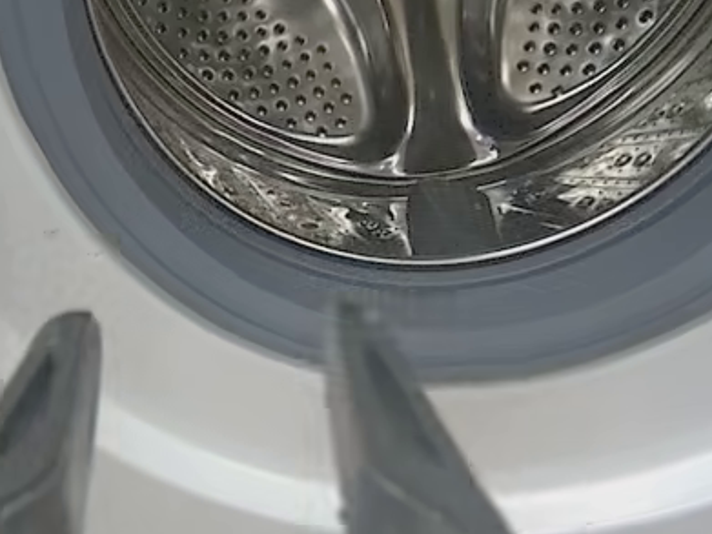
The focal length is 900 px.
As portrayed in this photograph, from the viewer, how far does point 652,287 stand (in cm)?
38.7

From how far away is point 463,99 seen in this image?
755 mm

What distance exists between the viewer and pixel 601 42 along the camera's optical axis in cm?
74.0

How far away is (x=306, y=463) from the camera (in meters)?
0.444

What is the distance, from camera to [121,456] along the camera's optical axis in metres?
0.419

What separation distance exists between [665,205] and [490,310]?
91 millimetres

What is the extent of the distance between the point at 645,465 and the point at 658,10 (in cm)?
42.6

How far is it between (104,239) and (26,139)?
54 mm

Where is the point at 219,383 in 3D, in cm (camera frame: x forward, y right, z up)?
(42.2, -6.6, -5.6)

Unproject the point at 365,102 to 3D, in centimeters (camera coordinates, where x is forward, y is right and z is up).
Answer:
(75.2, 0.5, 13.4)

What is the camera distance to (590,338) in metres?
0.398

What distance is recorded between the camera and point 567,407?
42.3 cm

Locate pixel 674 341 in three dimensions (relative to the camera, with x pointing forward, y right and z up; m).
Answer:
(0.404, 0.134, -0.032)

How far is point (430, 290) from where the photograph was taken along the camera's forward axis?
1.479 feet

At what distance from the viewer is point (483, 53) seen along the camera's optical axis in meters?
0.736
